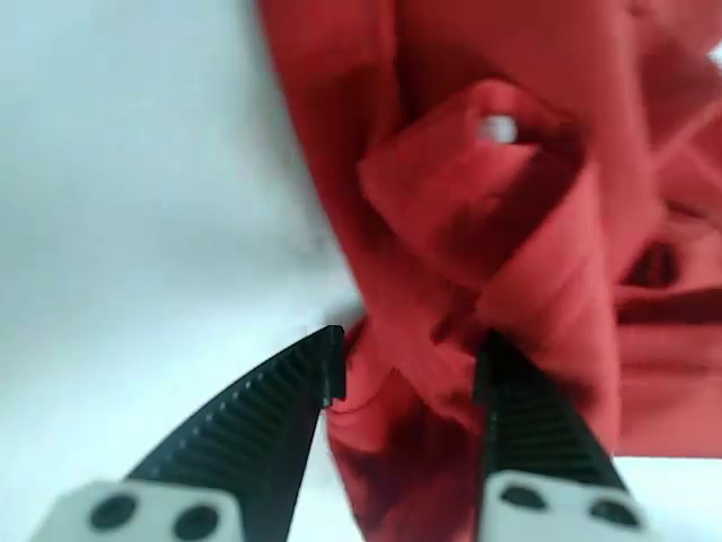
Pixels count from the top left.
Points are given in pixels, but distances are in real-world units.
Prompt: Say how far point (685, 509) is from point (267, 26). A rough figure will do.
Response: 21 centimeters

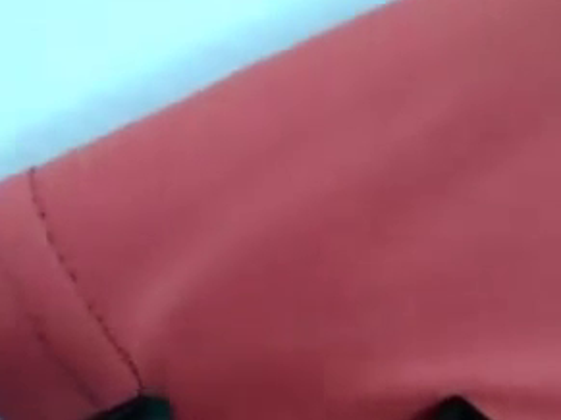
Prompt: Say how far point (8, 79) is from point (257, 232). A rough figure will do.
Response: 4 centimeters

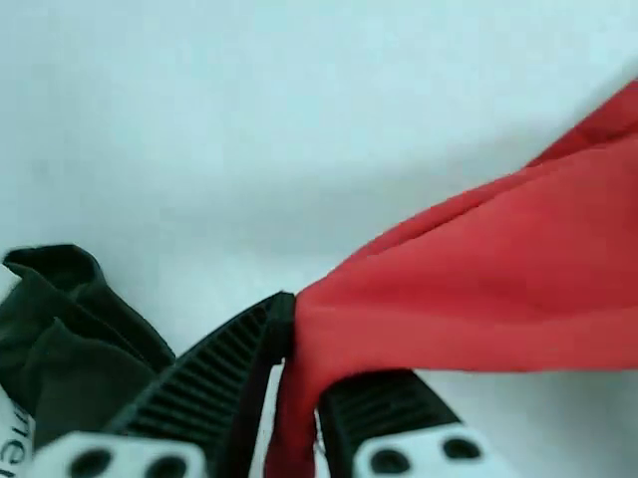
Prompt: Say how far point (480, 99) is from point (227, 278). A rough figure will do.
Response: 16 centimeters

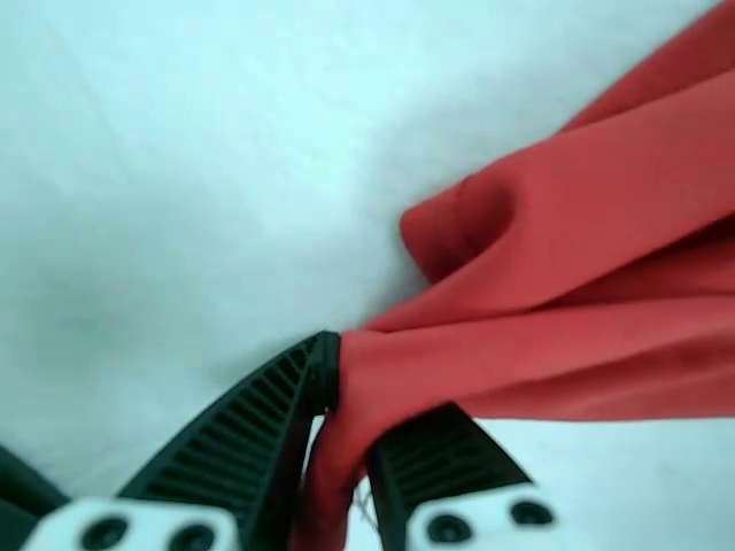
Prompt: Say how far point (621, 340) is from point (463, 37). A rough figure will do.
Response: 7 centimeters

